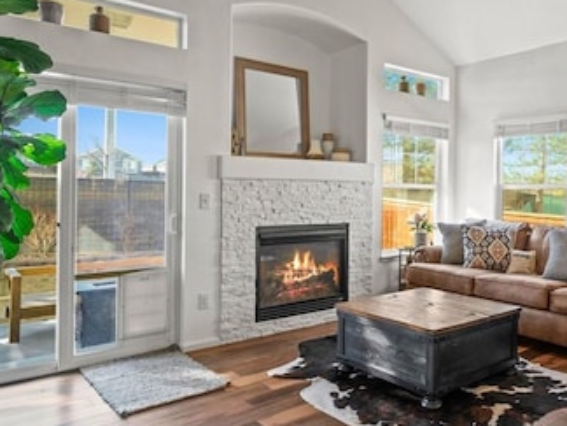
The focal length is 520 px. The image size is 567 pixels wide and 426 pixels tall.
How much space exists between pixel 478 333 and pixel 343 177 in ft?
8.07

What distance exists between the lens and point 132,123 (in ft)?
14.1

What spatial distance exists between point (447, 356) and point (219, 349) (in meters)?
2.02

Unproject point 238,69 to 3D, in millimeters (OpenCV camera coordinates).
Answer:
(-411, -1436, 5325)

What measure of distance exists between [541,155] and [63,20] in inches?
183

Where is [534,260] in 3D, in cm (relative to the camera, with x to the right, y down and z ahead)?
(241, 46, 470)

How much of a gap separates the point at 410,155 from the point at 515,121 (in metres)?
1.28

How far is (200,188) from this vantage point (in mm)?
4515

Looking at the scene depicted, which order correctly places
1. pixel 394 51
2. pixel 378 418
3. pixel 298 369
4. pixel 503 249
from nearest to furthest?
pixel 378 418 < pixel 298 369 < pixel 503 249 < pixel 394 51

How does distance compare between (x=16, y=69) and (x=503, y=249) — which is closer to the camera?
(x=16, y=69)

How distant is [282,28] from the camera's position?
5517mm

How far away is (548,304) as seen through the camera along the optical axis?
3.93 metres

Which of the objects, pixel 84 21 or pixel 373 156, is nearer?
pixel 84 21

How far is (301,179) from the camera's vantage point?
5.03m

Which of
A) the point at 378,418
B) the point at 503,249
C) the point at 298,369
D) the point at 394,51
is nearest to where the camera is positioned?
the point at 378,418

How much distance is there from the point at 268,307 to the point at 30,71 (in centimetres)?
270

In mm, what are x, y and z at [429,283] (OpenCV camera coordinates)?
(1437, 686, 4976)

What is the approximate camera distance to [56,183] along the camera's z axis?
4076 mm

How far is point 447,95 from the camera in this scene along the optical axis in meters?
6.28

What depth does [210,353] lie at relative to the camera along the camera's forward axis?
4.33 metres

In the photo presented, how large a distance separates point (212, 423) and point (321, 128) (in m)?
3.61

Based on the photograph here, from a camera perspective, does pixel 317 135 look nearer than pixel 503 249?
No

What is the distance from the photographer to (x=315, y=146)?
5.59 m
